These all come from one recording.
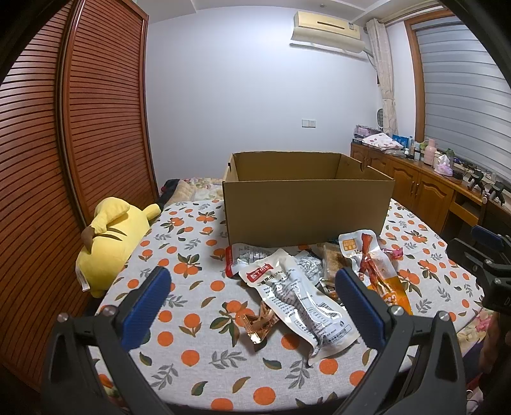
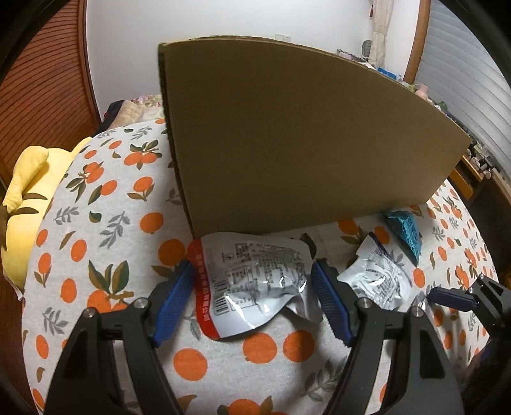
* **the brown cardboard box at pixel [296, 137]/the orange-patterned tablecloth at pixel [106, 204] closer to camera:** brown cardboard box
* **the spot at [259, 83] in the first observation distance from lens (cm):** 183
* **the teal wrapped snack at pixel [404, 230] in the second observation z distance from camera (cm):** 15
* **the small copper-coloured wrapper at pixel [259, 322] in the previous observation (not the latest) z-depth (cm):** 18
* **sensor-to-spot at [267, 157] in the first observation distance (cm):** 50
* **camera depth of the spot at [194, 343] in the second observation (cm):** 9
